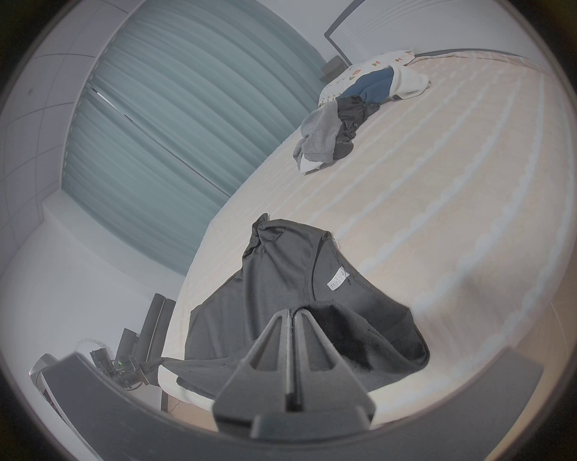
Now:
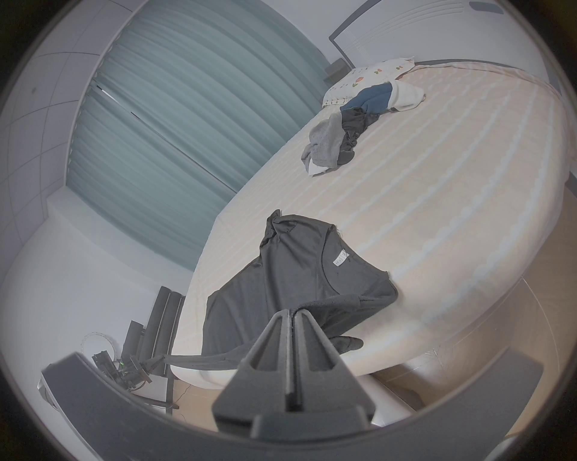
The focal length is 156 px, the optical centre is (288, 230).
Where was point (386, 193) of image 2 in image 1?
[397, 189]
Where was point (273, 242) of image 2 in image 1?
[256, 253]
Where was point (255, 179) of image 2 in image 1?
[248, 182]
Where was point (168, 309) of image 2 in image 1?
[162, 316]
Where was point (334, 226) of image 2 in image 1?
[329, 234]
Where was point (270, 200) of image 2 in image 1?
[259, 204]
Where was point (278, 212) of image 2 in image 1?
[265, 216]
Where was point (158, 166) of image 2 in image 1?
[151, 169]
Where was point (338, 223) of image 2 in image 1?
[334, 230]
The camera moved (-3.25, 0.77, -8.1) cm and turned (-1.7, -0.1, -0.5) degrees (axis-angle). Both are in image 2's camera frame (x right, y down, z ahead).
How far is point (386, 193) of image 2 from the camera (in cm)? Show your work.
Same point in image 1: (397, 189)
Lens distortion: too large to triangulate
Depth ~ 28.5 cm
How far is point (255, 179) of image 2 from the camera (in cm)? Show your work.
Same point in image 1: (248, 182)
Lens distortion: small
Without the rotation = (248, 182) rotated by (1.7, 0.1, 0.5) degrees = (248, 177)
Shift in x = 248 - 255 = -7 px, too small to triangulate
Depth ~ 122.6 cm
